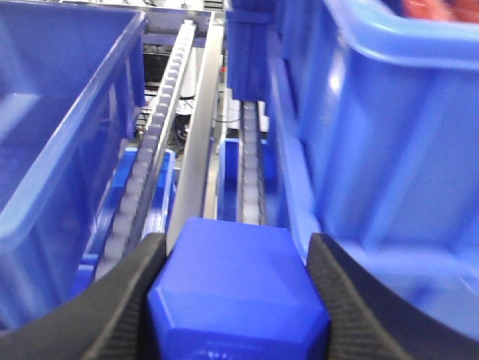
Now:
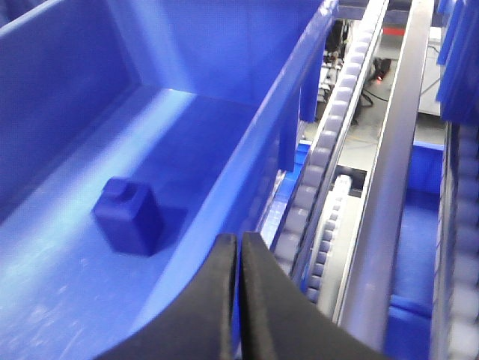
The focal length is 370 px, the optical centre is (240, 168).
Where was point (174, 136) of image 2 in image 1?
[25, 127]
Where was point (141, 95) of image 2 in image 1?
out of view
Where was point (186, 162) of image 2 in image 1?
[41, 143]
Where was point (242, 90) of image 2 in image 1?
[83, 86]
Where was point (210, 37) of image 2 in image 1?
[49, 43]
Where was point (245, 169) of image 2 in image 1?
[92, 101]
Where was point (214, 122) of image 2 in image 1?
[61, 113]
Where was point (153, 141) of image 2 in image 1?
[4, 132]
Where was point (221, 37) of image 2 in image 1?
[59, 42]
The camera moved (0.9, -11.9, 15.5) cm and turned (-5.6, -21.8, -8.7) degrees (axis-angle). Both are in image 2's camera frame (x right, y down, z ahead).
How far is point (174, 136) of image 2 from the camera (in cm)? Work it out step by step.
In image 1: (25, 127)
Lens distortion: small
Without the rotation = (25, 127) rotated by (5.6, 21.8, 8.7) degrees = (193, 78)
Shift in y = 78 - 136 = -58 px
Pixels from centre = 78 - 168 = -90 px
Depth = (focal length · move down - pixels from centre · move ahead) / shift = (370 · (-11.9) - (-90) · 15.5) / (-58) = (-4403 - (-1395)) / (-58) = -3008 / (-58) = 51.9 cm
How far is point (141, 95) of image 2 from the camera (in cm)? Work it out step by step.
In image 1: out of view, so can't triangulate
Depth ≈ 59.9 cm
